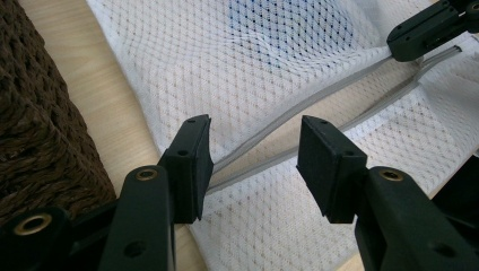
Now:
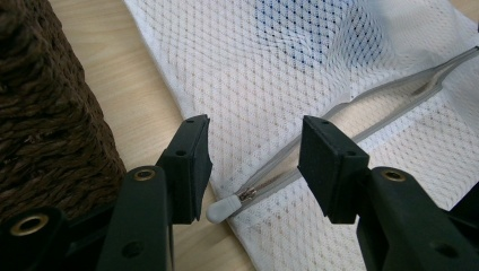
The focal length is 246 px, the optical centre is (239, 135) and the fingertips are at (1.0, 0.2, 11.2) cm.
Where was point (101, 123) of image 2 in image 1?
[81, 136]
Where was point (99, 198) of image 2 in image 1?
[83, 208]
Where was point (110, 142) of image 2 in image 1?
[91, 154]
